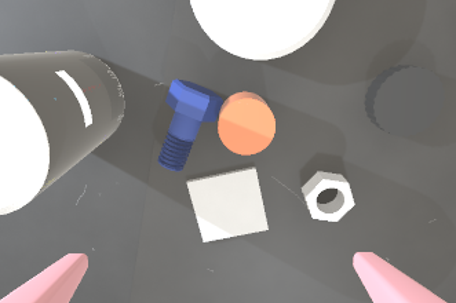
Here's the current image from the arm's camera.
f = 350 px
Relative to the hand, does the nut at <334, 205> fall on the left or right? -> Should be right.
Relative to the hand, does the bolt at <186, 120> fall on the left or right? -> Should be left.
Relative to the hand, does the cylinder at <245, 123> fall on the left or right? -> Should be right.
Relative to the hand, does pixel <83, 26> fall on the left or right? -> Should be left.
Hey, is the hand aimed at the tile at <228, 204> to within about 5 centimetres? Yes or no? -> Yes
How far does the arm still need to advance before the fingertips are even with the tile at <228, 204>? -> About 13.3 centimetres.
